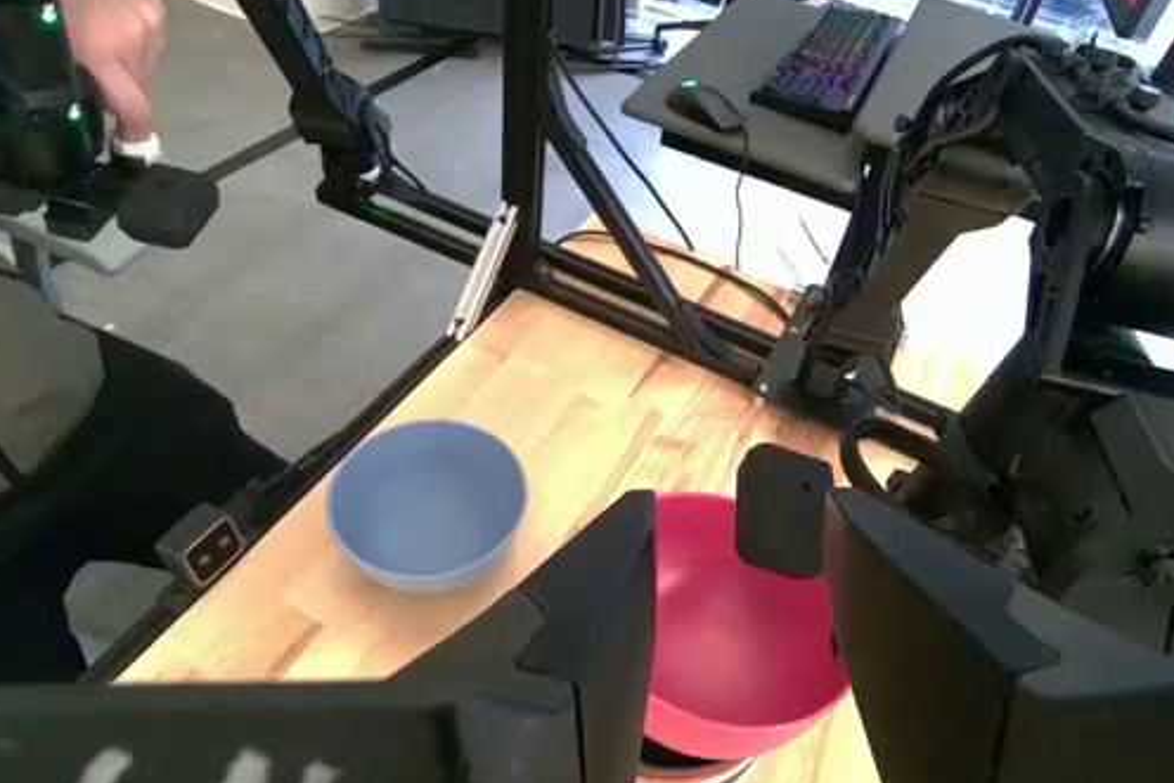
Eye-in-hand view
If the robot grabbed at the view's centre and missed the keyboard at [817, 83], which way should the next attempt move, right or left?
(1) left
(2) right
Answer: (2) right
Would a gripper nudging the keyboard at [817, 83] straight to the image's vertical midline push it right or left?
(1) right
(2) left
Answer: (2) left
